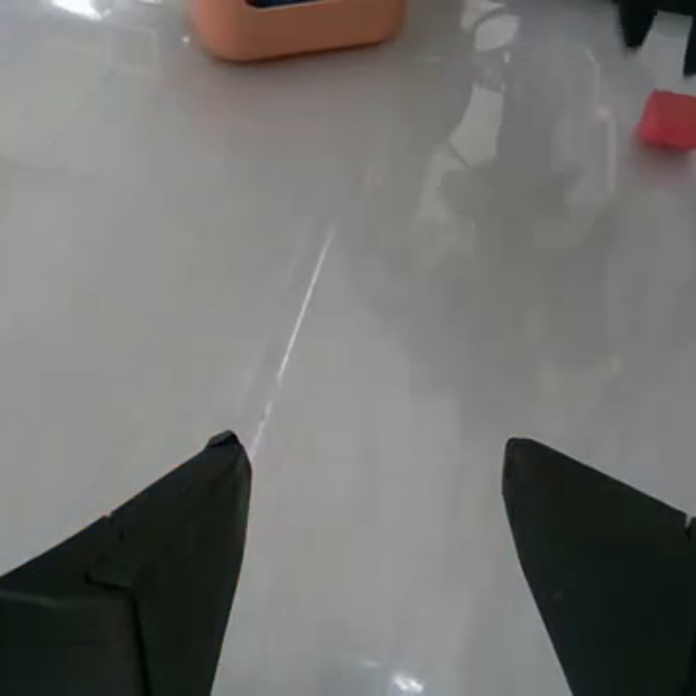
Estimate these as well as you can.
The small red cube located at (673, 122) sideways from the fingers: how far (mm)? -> right by 193 mm
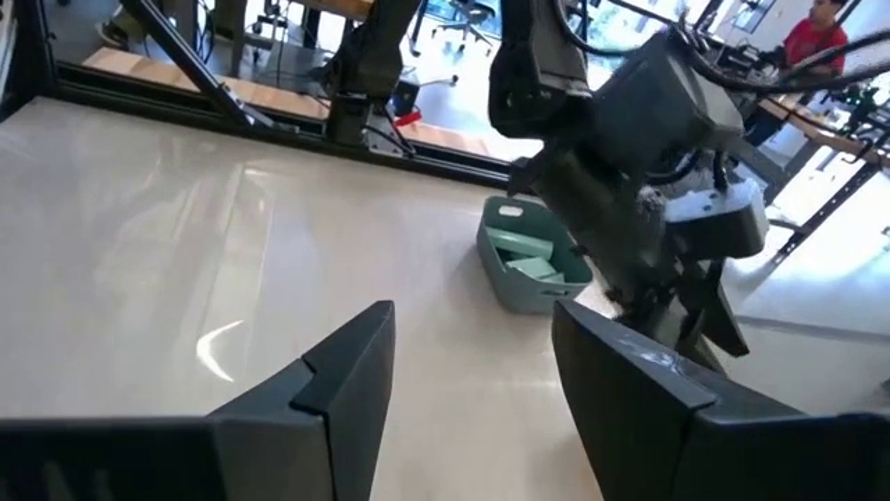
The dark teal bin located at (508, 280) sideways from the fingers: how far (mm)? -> right by 59 mm
